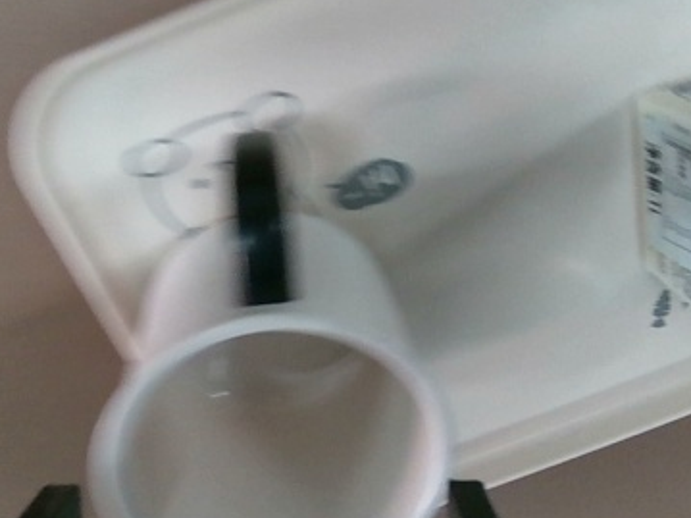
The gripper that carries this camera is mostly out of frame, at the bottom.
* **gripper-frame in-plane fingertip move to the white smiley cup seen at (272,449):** 0.5 centimetres left, 2.6 centimetres down
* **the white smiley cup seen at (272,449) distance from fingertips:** 10.4 centimetres
